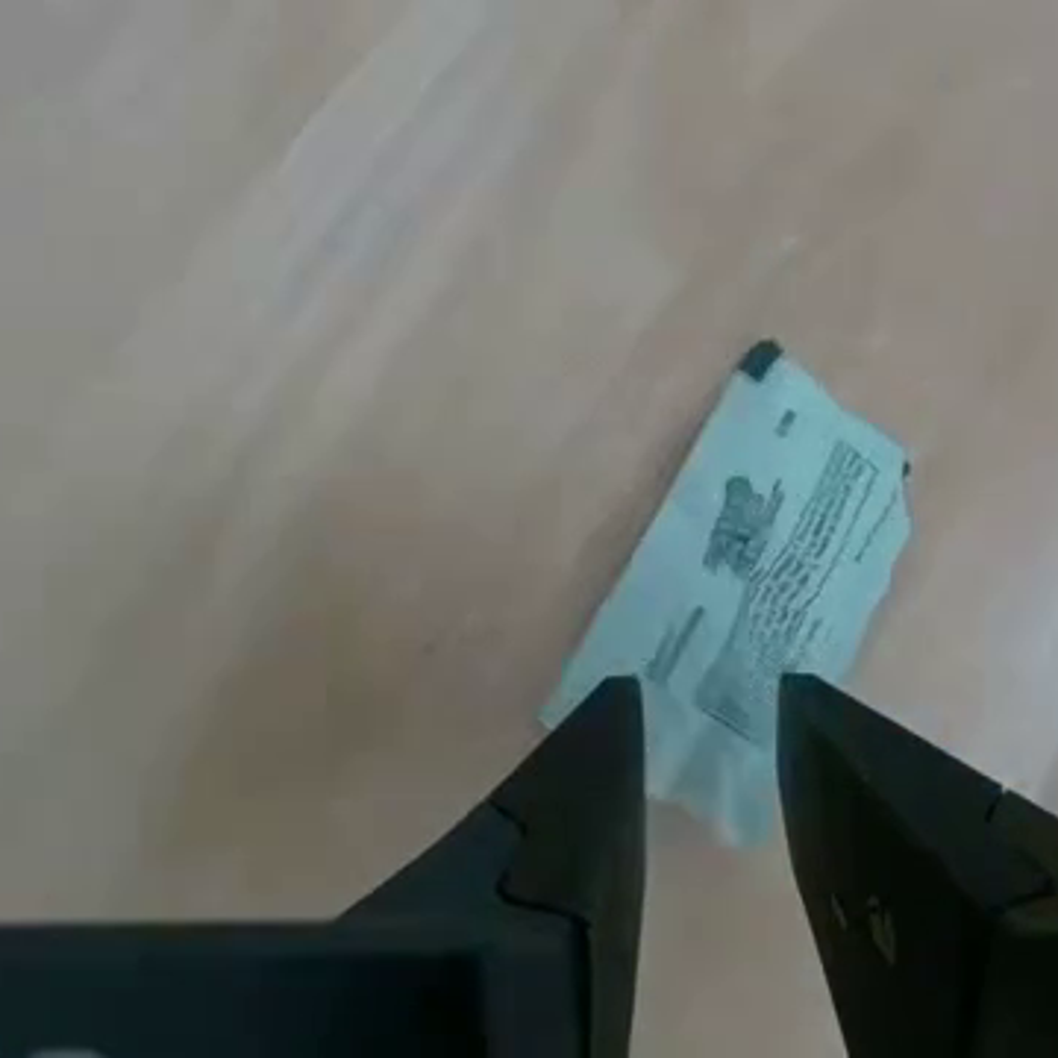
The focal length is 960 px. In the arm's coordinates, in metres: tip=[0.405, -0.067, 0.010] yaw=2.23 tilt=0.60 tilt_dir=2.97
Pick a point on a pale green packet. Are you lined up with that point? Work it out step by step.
Pale green packet: pixel (762, 589)
Where the gripper would land, going straight down: (663, 696)
Gap right in the image: about 0.015 m
Gap up in the image: about 0.013 m
Image right, in the arm's axes = (cos(yaw), sin(yaw)) = (cos(2.23), sin(2.23)) = (-0.612, 0.790)
Image up, in the arm's axes = (-sin(yaw), cos(yaw)) = (-0.790, -0.612)
Move = gap right * image right + gap up * image up = 0.015 * (-0.612, 0.790) + 0.013 * (-0.790, -0.612) = (-0.019, 0.004) m
Goal = tip + move = (0.405, -0.067) + (-0.019, 0.004) = (0.386, -0.063) m
Length of the move = sqrt((-0.019)^2 + 0.004^2) = 0.019 m
Lined up (within 0.02 m)? 0.019 < 0.02, so yes
